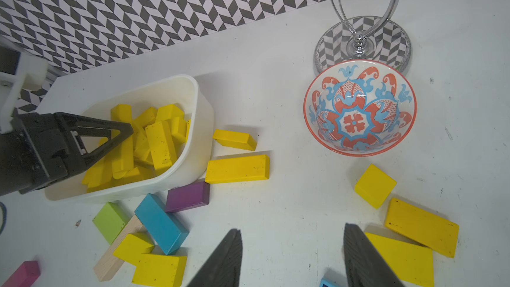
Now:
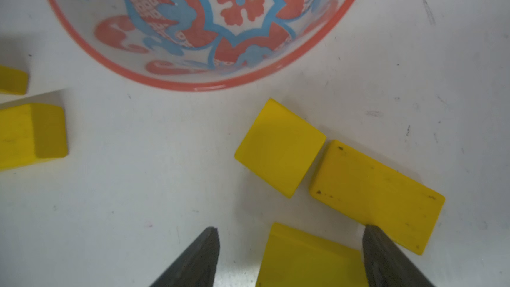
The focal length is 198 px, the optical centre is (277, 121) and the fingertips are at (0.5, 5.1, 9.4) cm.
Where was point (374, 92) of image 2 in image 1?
[420, 169]
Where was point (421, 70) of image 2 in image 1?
[447, 161]
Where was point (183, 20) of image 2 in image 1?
[330, 129]
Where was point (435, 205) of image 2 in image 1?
[453, 229]
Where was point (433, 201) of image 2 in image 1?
[452, 226]
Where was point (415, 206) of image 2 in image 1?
[443, 229]
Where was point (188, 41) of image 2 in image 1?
[332, 137]
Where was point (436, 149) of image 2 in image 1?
[459, 204]
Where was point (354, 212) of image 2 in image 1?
[409, 233]
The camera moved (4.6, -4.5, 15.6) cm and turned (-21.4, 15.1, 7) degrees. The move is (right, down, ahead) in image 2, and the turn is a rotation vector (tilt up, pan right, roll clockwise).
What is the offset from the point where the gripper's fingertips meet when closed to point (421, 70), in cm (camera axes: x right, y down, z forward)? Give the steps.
Match in image 1: (447, 161)
Lens distortion: small
Without the rotation = (447, 161) rotated by (21.4, -15.1, -7) degrees = (372, 70)
Parallax in x = 372 - 421 = -49 px
Pixels from centre = 372 - 277 = 95 px
Depth = (focal length * move right - pixels from centre * move ahead) / parallax = (198 * 4.6 - 95 * 15.6) / (-49) = (910.8 - 1482) / (-49) = -571.2 / (-49) = 11.7 cm
Right of the camera ~ 8.5 cm
Down from the camera ~ -2.8 cm
From the fingertips = (right, down, depth) - fingertips = (8.5, -2.8, 11.7) - (0.5, 5.1, 9.4) = (8.0, -7.9, 2.3) cm
Would closing now pinch that exact spot? no
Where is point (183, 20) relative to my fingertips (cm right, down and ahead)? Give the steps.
Match in image 1: (330, 129)
Lens distortion: small
Without the rotation = (330, 129) rotated by (21.4, -15.1, -7) degrees = (274, 50)
Parallax in x = 274 - 183 = 91 px
Pixels from centre = 274 - 277 = -3 px
Depth = (focal length * move right - pixels from centre * move ahead) / parallax = (198 * 4.6 - (-3) * 15.6) / 91 = (910.8 - (-46.8)) / 91 = 957.6 / 91 = 10.5 cm
Right of the camera ~ -5.0 cm
Down from the camera ~ -5.0 cm
From the fingertips = (right, down, depth) - fingertips = (-5.0, -5.0, 10.5) - (0.5, 5.1, 9.4) = (-5.5, -10.1, 1.1) cm
Would closing now pinch that exact spot? no
